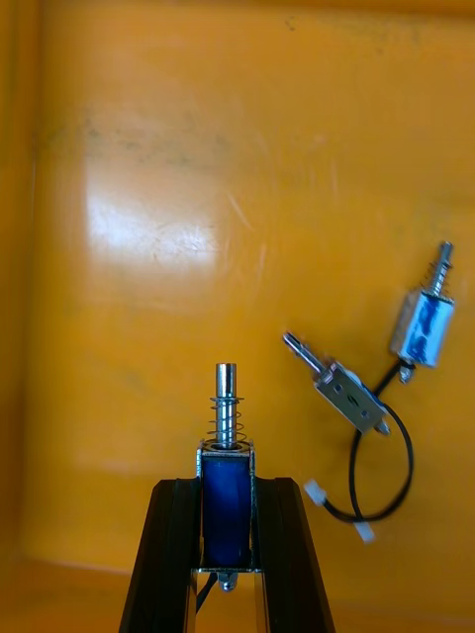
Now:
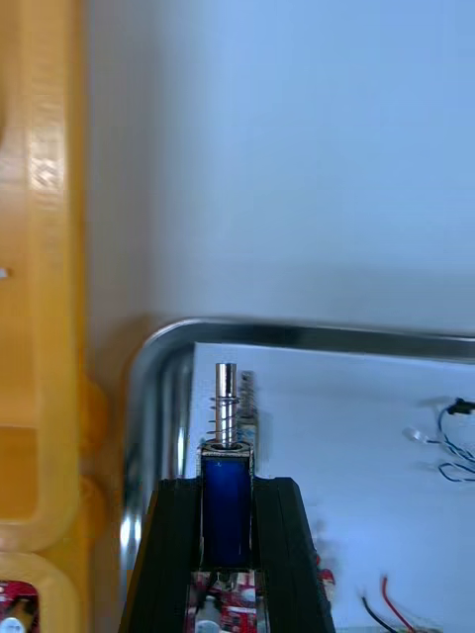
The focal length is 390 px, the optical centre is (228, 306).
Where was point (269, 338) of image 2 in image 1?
out of view
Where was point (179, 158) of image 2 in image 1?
out of view
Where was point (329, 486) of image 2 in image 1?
out of view
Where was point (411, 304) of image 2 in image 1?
out of view
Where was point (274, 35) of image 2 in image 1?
out of view
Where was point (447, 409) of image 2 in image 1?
out of view
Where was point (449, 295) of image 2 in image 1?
out of view
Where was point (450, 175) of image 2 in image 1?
out of view
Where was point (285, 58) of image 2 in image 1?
out of view
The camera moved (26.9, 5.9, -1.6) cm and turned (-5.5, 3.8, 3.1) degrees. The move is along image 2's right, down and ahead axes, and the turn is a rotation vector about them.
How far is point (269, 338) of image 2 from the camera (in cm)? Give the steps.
Match in image 1: out of view, so can't triangulate
Depth by eye ≈ 18.3 cm
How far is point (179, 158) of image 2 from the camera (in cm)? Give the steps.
Match in image 1: out of view, so can't triangulate
Depth by eye ≈ 19.5 cm
